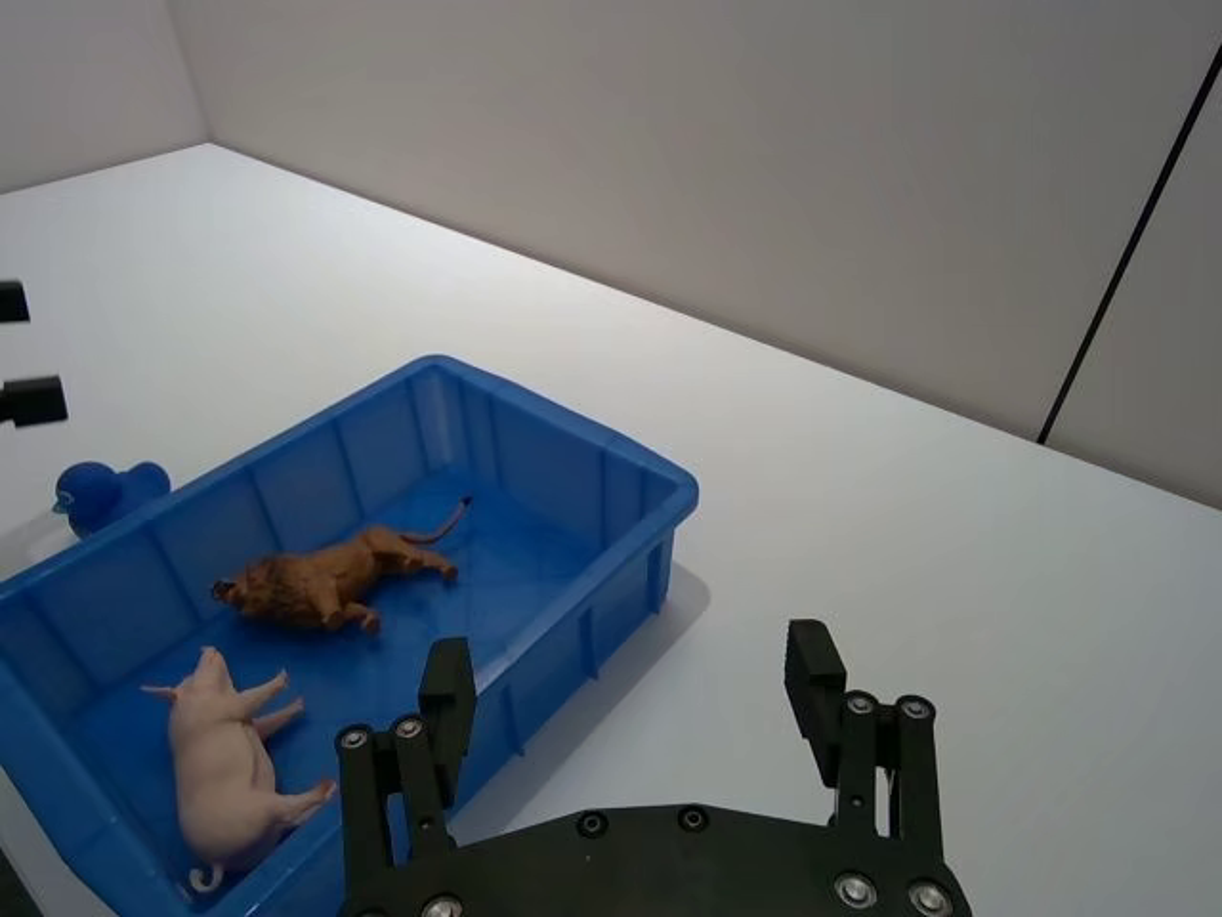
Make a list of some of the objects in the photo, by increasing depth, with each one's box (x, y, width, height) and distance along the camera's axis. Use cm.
pink pig figurine: [141, 648, 195, 244], 25.1 cm
brown lion figurine: [212, 497, 260, 137], 33.3 cm
blue rubber duck: [53, 462, 117, 77], 37.8 cm
blue plastic bin: [0, 357, 697, 560], 39.2 cm

